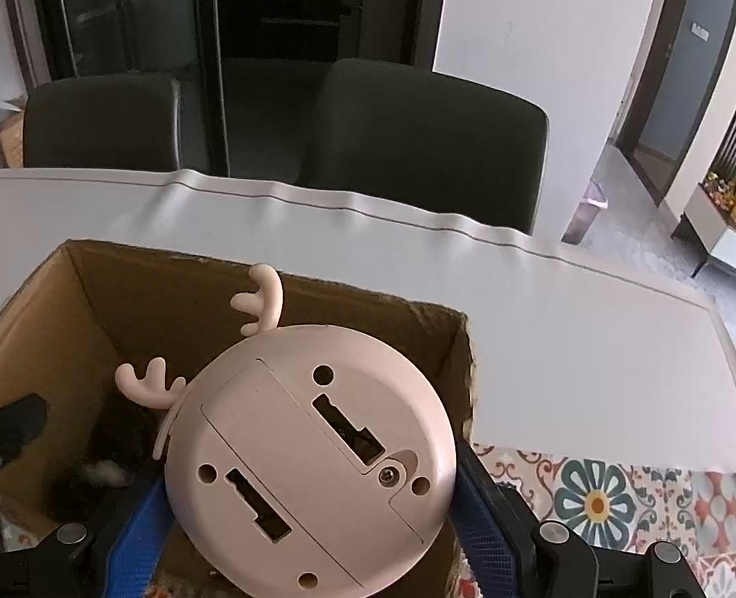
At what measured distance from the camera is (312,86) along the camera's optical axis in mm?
2623

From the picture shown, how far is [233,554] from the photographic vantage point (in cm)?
7.8

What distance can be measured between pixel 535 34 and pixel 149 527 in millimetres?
1336

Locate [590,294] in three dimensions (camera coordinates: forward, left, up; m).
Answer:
(0.467, -0.270, 0.011)

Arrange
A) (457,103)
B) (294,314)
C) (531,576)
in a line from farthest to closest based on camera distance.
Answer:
(457,103) → (294,314) → (531,576)

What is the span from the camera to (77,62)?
1.252m

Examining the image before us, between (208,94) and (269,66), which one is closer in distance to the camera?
(208,94)

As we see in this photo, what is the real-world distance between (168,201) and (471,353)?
440 mm

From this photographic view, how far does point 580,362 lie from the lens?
0.394 m

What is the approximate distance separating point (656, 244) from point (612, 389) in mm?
2218

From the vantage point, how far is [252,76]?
8.845ft

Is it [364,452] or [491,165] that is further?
[491,165]

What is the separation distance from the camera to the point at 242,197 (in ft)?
1.634

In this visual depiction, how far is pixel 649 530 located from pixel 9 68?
2.229 meters

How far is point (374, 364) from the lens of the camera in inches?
3.64

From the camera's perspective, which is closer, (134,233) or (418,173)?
(134,233)

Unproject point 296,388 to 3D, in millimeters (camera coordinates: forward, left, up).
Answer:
(89, 15, -19)

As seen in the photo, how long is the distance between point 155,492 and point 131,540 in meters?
0.017

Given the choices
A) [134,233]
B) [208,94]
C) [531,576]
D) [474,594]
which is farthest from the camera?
[208,94]

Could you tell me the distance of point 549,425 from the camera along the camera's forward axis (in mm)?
341

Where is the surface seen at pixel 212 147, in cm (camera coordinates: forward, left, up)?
(151.6, 58.7, 60.5)

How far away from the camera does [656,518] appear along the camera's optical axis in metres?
0.285

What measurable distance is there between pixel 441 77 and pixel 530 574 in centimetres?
67.5
